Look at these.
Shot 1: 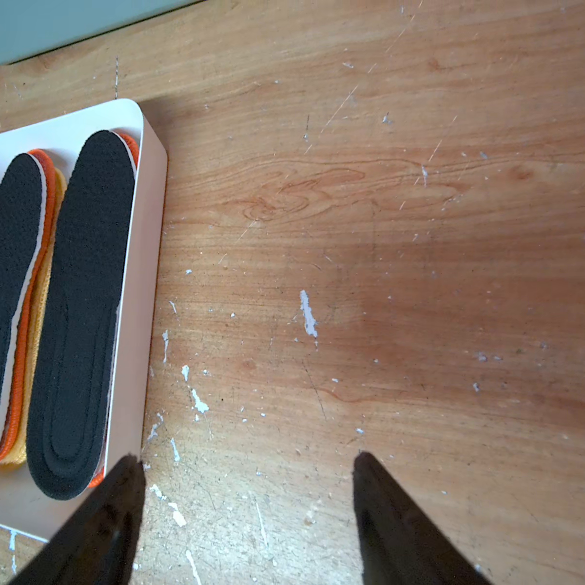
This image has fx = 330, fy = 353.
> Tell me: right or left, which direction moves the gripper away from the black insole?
right
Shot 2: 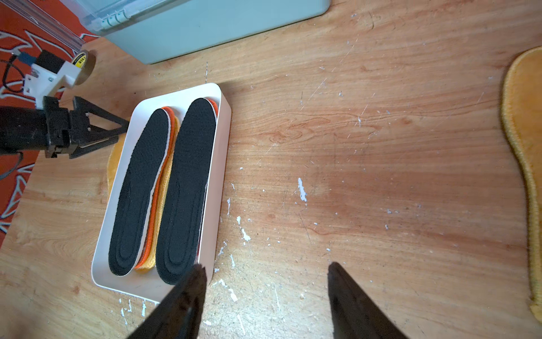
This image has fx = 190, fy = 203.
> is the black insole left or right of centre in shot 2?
left
